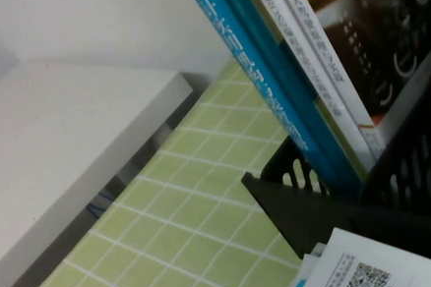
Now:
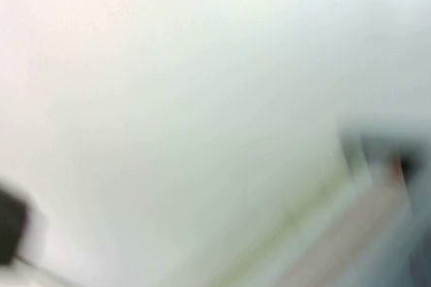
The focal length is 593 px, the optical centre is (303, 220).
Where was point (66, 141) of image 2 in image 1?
out of view
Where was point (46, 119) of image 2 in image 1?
out of view
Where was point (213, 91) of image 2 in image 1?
out of view
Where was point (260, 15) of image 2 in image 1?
out of view
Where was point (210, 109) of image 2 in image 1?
out of view
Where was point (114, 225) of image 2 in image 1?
out of view
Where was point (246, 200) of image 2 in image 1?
out of view
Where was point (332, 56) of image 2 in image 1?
out of view
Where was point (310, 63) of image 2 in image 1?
out of view
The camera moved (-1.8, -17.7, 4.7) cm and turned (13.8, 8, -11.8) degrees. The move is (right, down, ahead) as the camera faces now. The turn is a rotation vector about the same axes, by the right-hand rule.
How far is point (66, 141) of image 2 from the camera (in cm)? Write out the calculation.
In image 1: out of view, so can't triangulate
Depth ≈ 61.2 cm
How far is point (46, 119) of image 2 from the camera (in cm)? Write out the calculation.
In image 1: out of view, so can't triangulate
Depth ≈ 60.0 cm
